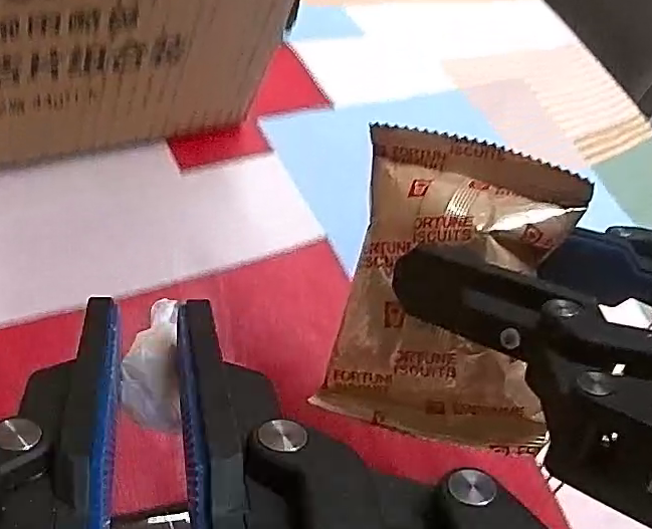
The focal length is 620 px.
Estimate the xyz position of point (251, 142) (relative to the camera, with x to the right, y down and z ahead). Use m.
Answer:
(-0.033, -0.055, 0.272)

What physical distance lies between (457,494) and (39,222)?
0.18 m

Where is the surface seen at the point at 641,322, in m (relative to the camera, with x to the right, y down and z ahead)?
(0.185, 0.039, 0.324)

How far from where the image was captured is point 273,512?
7.8 centimetres

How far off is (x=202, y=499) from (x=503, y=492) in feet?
0.13

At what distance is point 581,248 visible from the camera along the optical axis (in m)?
0.16

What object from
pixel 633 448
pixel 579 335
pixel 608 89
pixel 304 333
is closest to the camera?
pixel 633 448

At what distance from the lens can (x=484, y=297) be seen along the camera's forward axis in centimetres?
14.5

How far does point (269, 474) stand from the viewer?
0.08 m

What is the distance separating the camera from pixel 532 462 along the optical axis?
244 millimetres

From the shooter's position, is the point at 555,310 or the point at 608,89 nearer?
the point at 555,310

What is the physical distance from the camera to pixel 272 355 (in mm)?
223

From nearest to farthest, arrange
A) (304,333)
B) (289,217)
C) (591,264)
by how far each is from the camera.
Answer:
(591,264), (304,333), (289,217)

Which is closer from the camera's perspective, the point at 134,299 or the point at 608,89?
the point at 134,299

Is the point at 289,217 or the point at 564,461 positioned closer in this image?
the point at 564,461

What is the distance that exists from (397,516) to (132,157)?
20.1cm

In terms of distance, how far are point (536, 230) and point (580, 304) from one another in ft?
0.11

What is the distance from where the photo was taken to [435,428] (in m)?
0.17

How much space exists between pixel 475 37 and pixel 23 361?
36.3 cm

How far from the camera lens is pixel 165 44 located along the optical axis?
19.7 centimetres

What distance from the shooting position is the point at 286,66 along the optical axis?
312 mm

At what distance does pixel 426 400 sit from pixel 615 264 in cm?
6.4

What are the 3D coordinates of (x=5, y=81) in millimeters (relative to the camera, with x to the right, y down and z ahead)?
(-101, -57, 171)
